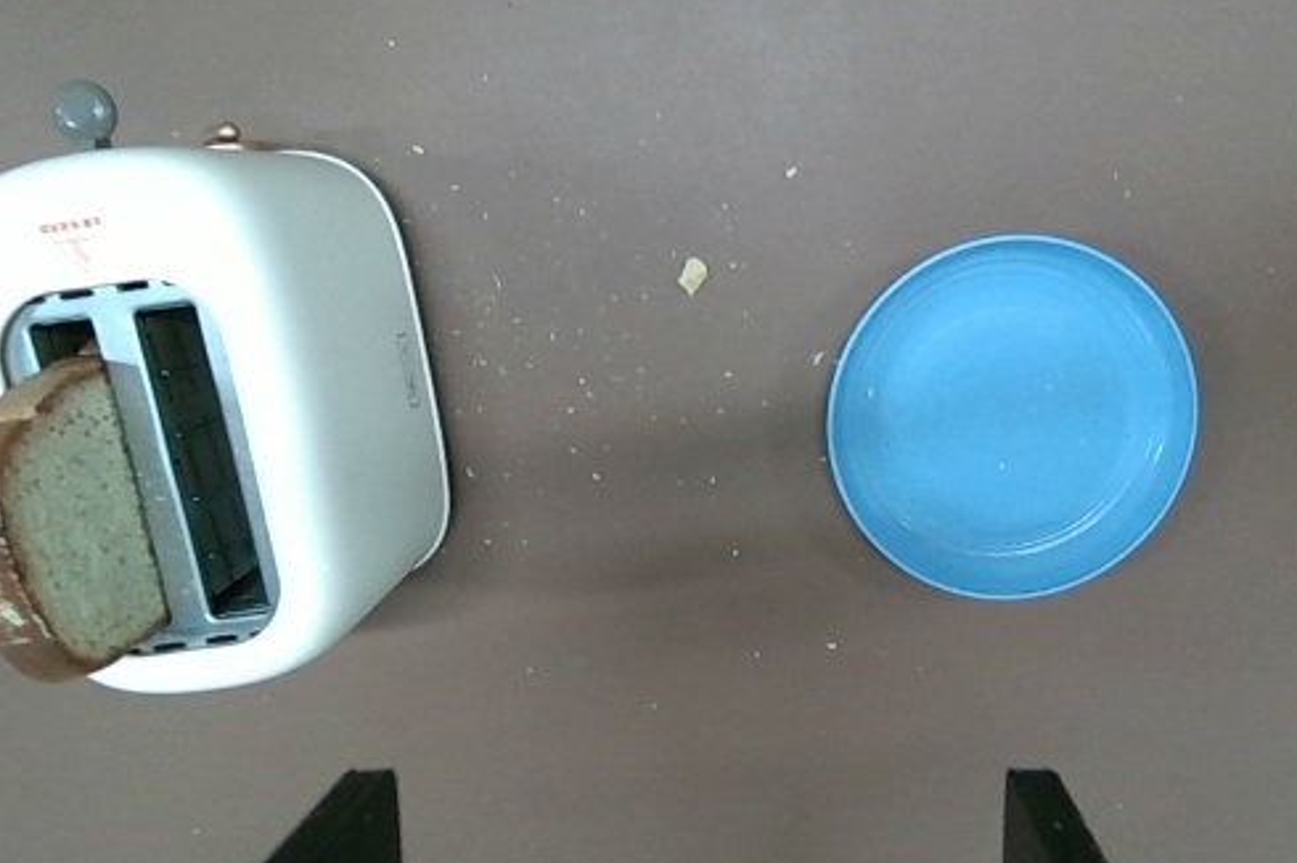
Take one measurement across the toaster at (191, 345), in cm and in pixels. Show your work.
True size ≈ 21.6 cm
Edges: (151, 148), (260, 679)
Size in pixels = √((260 - 151)² + (679 - 148)²) = 542 px
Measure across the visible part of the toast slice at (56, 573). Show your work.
True size ≈ 10.4 cm
Edges: (9, 392), (83, 673)
Size in pixels = √((83 - 9)² + (673 - 392)²) = 291 px
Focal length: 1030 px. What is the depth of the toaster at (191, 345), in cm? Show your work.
Distance = focal length · true size / size in pixels = 1030 · 21.6 / 542 = 41.0 cm
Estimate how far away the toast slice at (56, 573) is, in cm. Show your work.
Distance = focal length · true size / size in pixels = 1030 · 10.4 / 291 = 36.8 cm
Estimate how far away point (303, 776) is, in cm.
60.6
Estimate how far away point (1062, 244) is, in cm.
53.1
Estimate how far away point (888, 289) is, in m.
0.534
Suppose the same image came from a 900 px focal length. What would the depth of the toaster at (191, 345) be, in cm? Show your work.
Distance = focal length · true size / size in pixels = 900 · 21.6 / 542 = 35.9 cm
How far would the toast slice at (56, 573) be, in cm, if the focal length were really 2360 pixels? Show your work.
Distance = focal length · true size / size in pixels = 2360 · 10.4 / 291 = 84.3 cm
